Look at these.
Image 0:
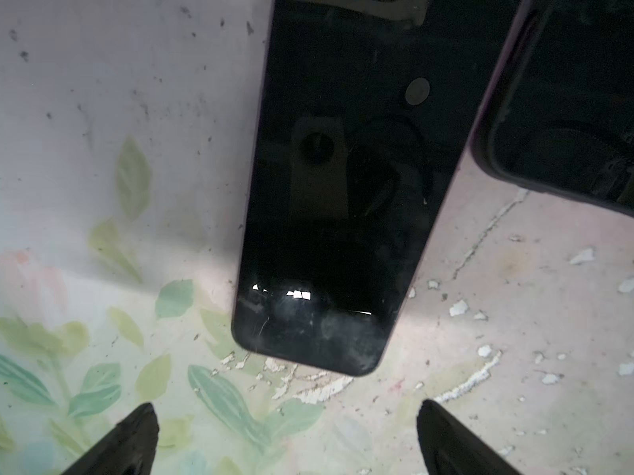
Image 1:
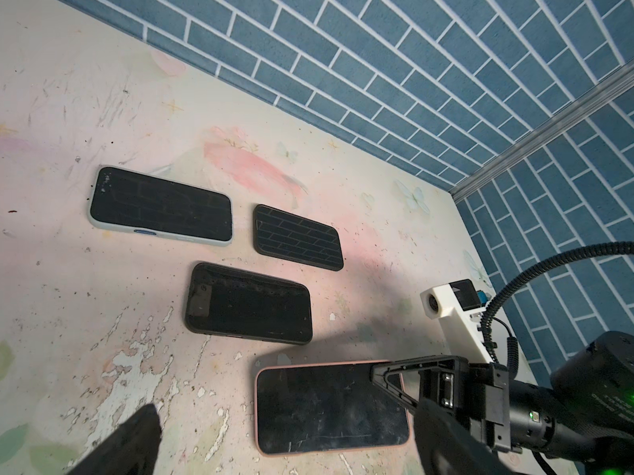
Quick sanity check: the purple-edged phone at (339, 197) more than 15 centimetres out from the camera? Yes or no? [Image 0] no
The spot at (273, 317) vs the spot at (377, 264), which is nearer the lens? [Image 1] the spot at (273, 317)
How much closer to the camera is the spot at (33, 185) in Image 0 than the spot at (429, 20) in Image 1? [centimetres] 41.5 centimetres
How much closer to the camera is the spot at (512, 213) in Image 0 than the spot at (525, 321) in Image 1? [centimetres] 60.7 centimetres
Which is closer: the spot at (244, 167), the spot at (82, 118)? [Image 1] the spot at (82, 118)
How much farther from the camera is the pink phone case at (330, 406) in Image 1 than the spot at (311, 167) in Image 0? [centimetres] 18.6 centimetres
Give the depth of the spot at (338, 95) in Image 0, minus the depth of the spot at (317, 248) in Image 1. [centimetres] -31.2 centimetres
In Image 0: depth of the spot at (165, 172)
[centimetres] approximately 10.8 centimetres
